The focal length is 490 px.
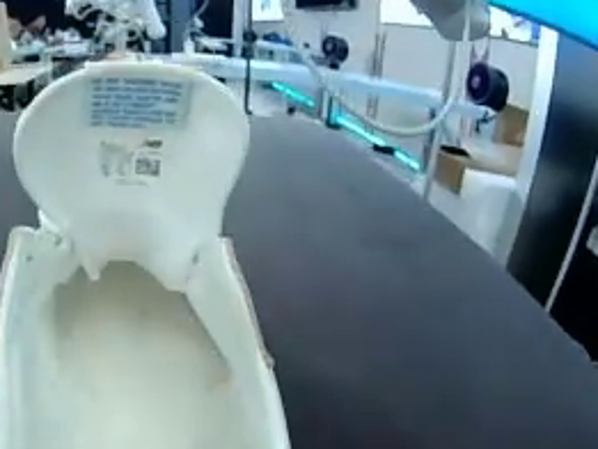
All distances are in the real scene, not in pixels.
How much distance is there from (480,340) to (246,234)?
0.23 metres

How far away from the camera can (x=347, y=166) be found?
2.510 feet

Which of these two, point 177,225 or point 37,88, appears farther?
point 37,88

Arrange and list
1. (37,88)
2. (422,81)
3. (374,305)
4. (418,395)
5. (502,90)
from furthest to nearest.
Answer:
(422,81)
(502,90)
(37,88)
(374,305)
(418,395)

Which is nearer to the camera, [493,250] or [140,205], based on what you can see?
[140,205]

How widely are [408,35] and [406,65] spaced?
295mm

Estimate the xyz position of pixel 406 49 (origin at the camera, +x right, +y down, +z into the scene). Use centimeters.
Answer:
(113.4, -168.8, 445.1)

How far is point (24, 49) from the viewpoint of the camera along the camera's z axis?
3448mm

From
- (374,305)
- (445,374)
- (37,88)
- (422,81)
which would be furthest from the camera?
(422,81)

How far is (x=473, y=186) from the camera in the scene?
196.5cm

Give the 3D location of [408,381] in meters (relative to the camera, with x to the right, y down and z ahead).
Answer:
(0.075, 0.095, 0.295)

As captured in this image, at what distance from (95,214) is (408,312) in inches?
11.24

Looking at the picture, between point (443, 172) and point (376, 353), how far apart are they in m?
2.00

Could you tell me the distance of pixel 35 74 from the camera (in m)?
1.89

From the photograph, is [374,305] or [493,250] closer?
[374,305]

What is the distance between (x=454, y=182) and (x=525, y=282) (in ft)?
1.74

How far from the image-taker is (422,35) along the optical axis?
4.18 meters

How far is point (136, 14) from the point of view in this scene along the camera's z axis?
3.02 m

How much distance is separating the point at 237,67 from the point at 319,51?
3.77 meters

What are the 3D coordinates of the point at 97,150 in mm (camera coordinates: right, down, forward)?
(-62, -25, 143)

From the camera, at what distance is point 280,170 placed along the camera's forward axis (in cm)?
67.0

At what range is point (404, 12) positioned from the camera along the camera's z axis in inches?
173.87

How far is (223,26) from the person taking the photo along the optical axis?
6.37 metres
